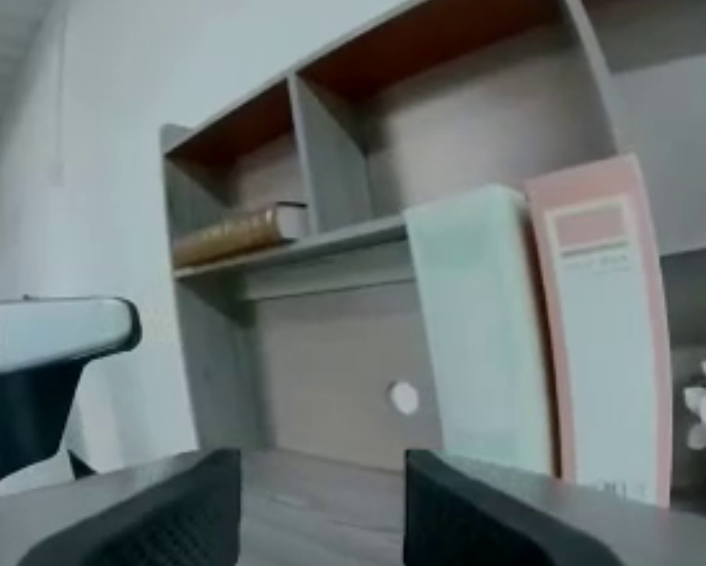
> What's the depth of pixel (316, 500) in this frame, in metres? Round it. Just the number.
0.49
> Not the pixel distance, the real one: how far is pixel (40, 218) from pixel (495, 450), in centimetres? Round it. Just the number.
209
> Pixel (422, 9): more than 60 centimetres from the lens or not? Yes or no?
No.
